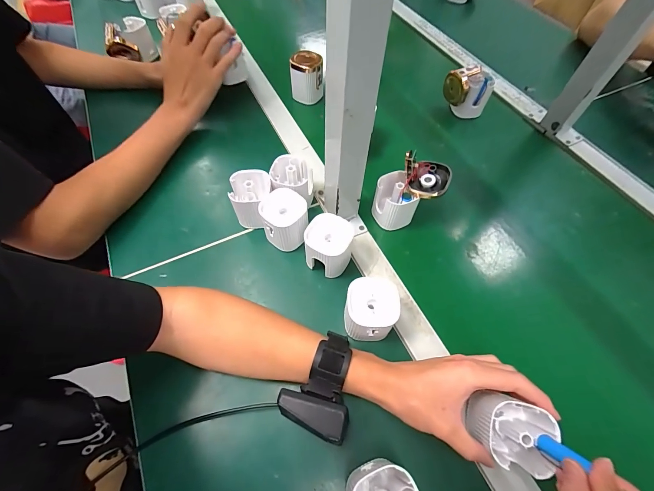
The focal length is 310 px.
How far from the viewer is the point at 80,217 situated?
0.412 metres

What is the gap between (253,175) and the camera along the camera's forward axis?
41.6cm

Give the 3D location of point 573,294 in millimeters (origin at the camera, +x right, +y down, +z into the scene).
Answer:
(325, 65, 406)

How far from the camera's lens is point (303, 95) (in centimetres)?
59.2

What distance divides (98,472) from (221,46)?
0.571 m

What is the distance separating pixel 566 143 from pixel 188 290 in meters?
0.662

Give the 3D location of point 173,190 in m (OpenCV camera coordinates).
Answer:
(-0.242, -0.086, 0.482)

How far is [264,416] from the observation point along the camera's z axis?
0.331 meters

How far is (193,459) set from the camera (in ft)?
1.018

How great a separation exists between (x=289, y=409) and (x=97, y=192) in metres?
0.393

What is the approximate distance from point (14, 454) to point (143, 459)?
0.111 metres

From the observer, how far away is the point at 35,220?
1.178 feet

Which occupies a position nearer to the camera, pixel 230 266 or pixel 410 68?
pixel 230 266

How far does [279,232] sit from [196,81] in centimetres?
30.7

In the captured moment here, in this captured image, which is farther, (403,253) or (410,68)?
(410,68)

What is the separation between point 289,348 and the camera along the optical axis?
310 mm

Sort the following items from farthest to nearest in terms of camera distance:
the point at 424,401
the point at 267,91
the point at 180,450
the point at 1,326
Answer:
the point at 267,91, the point at 180,450, the point at 424,401, the point at 1,326

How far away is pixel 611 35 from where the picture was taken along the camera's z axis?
0.432m

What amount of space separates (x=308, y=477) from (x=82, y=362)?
0.766 ft

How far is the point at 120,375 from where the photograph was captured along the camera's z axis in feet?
1.578

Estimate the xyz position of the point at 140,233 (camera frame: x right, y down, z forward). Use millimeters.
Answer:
(-264, -16, 436)

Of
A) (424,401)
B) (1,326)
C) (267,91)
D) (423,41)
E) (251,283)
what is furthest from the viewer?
(423,41)

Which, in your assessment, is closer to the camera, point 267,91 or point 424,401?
point 424,401
